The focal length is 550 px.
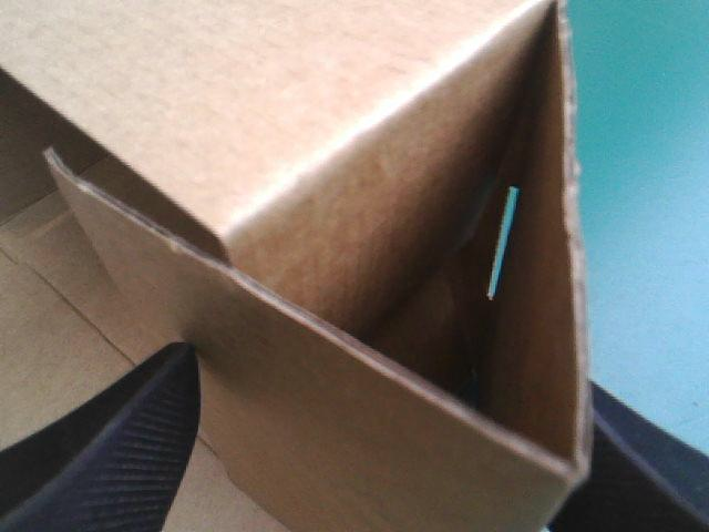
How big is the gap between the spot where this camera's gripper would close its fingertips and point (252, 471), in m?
0.09

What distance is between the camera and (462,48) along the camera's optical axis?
11.1 cm

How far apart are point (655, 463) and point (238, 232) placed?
69 mm

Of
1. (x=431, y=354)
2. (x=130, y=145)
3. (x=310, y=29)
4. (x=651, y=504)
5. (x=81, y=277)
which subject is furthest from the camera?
(x=81, y=277)

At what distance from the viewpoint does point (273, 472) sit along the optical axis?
16.6 cm

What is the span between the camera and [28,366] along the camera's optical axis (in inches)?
11.01

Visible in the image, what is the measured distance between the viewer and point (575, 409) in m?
0.09

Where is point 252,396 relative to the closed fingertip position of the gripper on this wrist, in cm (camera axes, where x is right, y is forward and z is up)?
(-2.5, 0.4, -0.4)

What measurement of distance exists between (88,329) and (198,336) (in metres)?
0.20

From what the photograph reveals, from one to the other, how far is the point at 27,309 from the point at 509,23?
292mm

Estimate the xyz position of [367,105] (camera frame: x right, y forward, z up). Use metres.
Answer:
(0.003, 0.100, 0.025)

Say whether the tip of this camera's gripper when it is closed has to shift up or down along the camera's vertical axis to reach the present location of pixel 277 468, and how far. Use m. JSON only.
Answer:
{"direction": "down", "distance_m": 0.033}

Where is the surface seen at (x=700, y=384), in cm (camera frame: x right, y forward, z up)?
(15.4, 24.4, -6.4)

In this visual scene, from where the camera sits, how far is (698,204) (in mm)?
305

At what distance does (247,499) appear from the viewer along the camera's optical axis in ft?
0.75

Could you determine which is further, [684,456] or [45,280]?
[45,280]

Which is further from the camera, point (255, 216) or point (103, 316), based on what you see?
point (103, 316)

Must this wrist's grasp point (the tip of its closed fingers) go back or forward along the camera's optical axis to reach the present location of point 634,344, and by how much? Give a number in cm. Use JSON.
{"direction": "forward", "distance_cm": 13.6}

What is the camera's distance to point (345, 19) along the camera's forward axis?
0.12 metres

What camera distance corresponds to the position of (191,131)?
0.10m

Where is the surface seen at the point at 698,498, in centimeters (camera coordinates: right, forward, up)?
(4.3, 6.8, -3.2)

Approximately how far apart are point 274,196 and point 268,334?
0.02 meters

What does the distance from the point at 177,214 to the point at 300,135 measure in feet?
0.08

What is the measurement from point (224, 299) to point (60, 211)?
11.84 inches

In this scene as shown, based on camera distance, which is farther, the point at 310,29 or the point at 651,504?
the point at 310,29

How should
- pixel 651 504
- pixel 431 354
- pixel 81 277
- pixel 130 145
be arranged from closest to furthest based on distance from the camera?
pixel 651 504 → pixel 130 145 → pixel 431 354 → pixel 81 277

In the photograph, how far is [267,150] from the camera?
0.09 m
